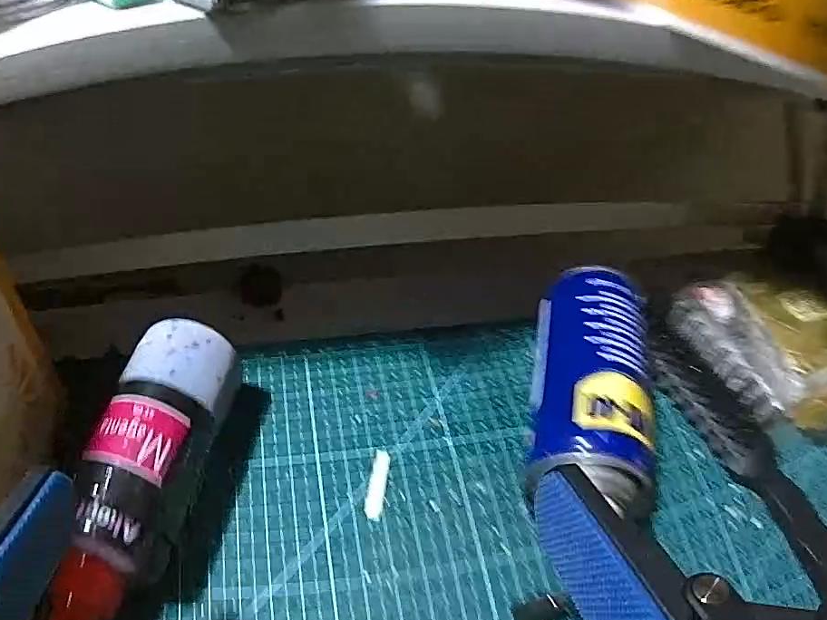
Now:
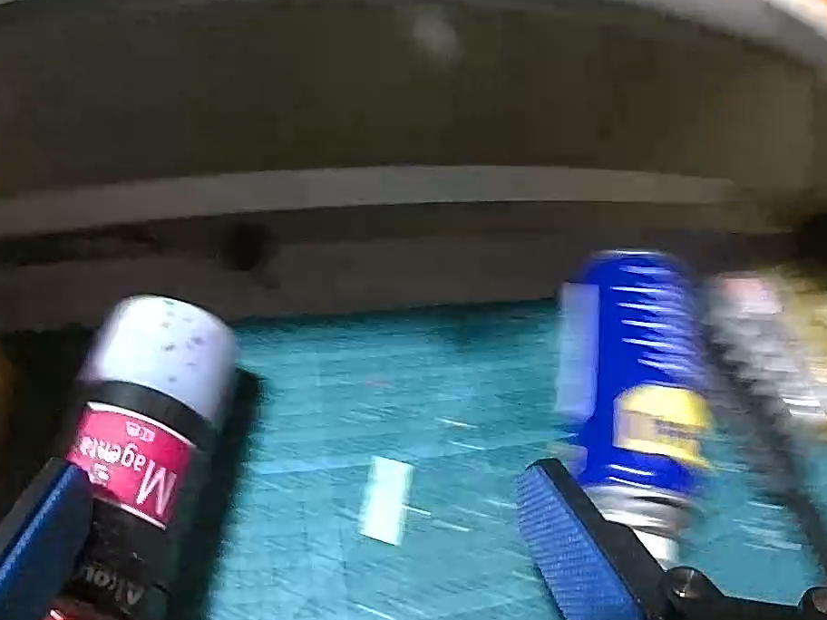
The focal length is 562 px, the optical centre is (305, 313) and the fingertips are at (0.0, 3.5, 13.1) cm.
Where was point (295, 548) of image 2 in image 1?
[292, 525]
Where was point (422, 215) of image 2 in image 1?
[410, 253]
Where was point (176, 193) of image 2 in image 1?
[199, 242]
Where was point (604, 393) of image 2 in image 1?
[560, 382]
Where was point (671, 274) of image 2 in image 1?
[626, 284]
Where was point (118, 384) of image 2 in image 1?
[138, 382]
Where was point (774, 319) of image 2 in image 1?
[737, 319]
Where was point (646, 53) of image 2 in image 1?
[602, 94]
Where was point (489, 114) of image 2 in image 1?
[461, 163]
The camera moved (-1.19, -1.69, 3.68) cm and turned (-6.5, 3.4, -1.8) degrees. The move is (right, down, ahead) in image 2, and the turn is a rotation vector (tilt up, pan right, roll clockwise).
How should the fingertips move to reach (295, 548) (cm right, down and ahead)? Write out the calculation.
Same point in image 1: (292, 525)
Lens distortion: small
Without the rotation = (292, 525) rotated by (6.5, -3.4, 1.8) degrees = (254, 454)
Parallax in y = 454 - 548 = -94 px
Pixels from centre = 454 - 313 = 141 px
Depth = (focal length * move down - pixels from centre * move ahead) / parallax = (562 * (-1.69) - 141 * 3.68) / (-94) = (-949.78 - 518.88) / (-94) = -1468.66 / (-94) = 15.6 cm
Right of the camera: about -0.3 cm
Down from the camera: about 7.0 cm
From the fingertips = (right, down, depth) - fingertips = (-0.3, 7.0, 15.6) - (0.0, 3.5, 13.1) = (-0.3, 3.5, 2.5) cm
Is that point where the fingertips would close? no
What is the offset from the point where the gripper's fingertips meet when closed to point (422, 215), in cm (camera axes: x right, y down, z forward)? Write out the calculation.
Same point in image 1: (410, 253)
Lens distortion: small
Without the rotation = (410, 253) rotated by (6.5, -3.4, 1.8) degrees = (380, 191)
Parallax in x = 380 - 422 = -42 px
Pixels from centre = 380 - 305 = 75 px
Depth = (focal length * move right - pixels from centre * move ahead) / parallax = (562 * (-1.19) - 75 * 3.68) / (-42) = (-668.78 - 276) / (-42) = -944.78 / (-42) = 22.5 cm
Right of the camera = (x - centre x) * depth / focal length = (422 - 305) * 22.5 / 562 = 4.7 cm
Down from the camera = (y - centre y) * depth / focal length = (215 - 313) * 22.5 / 562 = -3.9 cm
From the fingertips = (right, down, depth) - fingertips = (4.7, -3.9, 22.5) - (0.0, 3.5, 13.1) = (4.7, -7.4, 9.4) cm
Is that point where the fingertips would close? no
